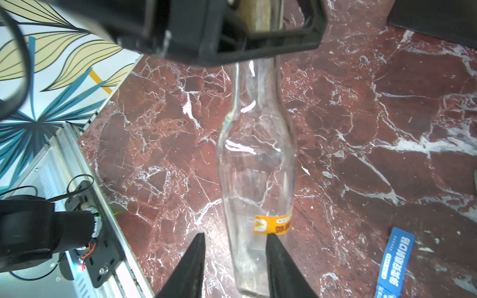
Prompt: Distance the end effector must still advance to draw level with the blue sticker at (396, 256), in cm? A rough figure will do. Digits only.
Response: 6

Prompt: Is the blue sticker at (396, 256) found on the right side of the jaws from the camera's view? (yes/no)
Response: Yes

